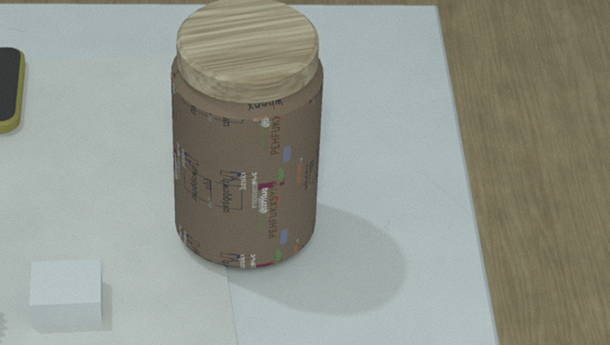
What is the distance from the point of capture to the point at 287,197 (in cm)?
71.8

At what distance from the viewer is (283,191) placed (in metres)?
0.714

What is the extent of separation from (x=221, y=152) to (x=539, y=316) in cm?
138.1

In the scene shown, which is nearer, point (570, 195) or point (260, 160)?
point (260, 160)

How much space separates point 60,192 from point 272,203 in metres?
0.129

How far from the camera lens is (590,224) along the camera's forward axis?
2.153m

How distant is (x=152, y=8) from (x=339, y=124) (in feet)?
0.490

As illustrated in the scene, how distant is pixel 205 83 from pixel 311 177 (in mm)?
80

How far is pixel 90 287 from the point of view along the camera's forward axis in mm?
714

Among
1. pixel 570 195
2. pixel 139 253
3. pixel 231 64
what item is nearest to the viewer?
pixel 231 64

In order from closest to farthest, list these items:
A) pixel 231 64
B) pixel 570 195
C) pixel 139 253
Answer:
pixel 231 64, pixel 139 253, pixel 570 195

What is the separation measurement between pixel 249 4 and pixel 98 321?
162 mm

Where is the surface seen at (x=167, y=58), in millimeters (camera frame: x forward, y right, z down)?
(871, -77, -64)

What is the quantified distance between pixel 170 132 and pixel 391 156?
11.8cm

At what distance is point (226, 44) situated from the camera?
68.6cm

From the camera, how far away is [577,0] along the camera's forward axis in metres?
2.561

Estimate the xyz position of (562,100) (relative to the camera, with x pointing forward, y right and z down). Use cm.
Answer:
(235.8, 39.2, -10.9)

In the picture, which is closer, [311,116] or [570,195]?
[311,116]

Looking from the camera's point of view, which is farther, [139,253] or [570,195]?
[570,195]

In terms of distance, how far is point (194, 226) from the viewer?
0.735m

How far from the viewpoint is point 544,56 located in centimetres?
244.2

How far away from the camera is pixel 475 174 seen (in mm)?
2224

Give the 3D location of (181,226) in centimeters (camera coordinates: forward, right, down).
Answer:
(74.7, -5.9, 2.6)
